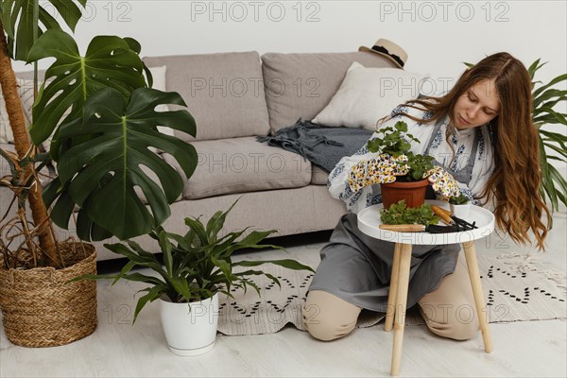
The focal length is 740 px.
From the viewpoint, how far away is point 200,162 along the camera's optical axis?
10.9ft

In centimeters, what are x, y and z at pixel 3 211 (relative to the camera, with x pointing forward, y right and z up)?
(303, -115, -9)

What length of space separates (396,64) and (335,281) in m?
2.06

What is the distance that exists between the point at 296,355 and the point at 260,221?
3.33 ft

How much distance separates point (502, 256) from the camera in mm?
3412

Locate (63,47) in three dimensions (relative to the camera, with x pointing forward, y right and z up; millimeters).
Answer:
(2137, -634, 408)

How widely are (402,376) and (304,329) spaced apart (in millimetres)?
457

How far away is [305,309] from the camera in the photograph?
2.59 m

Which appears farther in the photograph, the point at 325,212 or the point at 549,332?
the point at 325,212

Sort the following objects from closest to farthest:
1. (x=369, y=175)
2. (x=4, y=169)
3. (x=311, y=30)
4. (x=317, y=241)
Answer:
(x=369, y=175) → (x=4, y=169) → (x=317, y=241) → (x=311, y=30)

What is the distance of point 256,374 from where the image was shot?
2.34m

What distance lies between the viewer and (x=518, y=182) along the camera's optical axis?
251 cm

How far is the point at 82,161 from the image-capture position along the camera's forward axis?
6.85ft

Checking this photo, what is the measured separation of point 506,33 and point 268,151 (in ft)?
7.75

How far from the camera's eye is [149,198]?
7.06ft

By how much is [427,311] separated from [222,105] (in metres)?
1.74

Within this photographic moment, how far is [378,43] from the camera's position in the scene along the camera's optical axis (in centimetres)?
441

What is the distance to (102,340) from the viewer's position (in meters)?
2.59

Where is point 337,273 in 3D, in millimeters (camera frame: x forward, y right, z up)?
(2611, 192, -298)

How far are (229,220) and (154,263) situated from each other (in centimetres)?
84

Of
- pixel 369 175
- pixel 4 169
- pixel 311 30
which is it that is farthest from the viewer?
pixel 311 30

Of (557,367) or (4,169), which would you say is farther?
(4,169)

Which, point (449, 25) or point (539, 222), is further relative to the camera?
point (449, 25)
